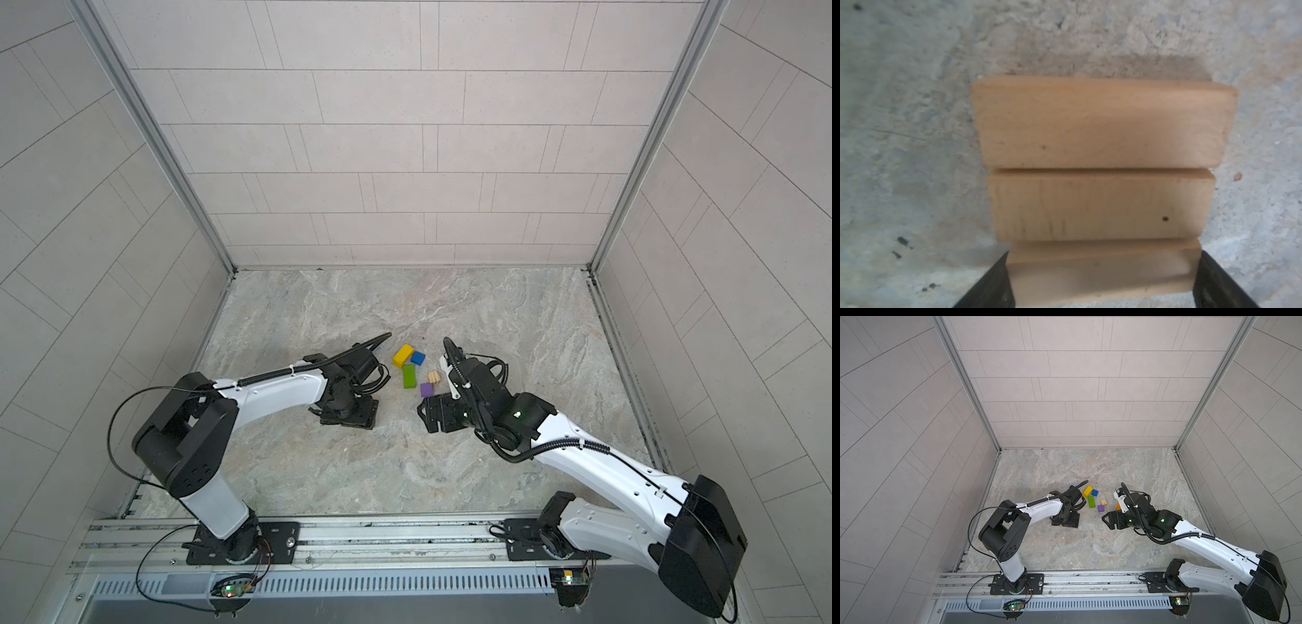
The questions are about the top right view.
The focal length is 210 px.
The estimated depth of the plain tan wooden bar at <1101, 275> from the camera is 8.2 centimeters.
